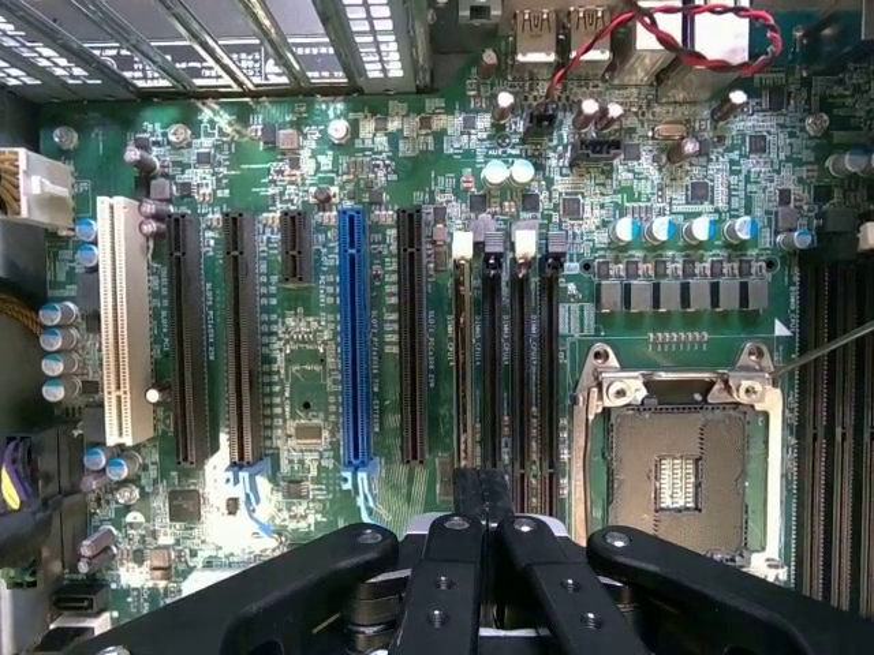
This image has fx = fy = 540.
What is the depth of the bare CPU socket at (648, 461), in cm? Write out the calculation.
Physical size ≈ 7.8 cm
Edges: (572, 462), (781, 460)
Size in pixels = √((781 - 572)² + (462 - 460)²) = 209 px
Distance = focal length · physical size / size in pixels = 540 · 7.8 / 209 = 20.2 cm
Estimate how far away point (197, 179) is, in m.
0.197
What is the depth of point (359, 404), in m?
0.191
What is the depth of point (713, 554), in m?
0.197
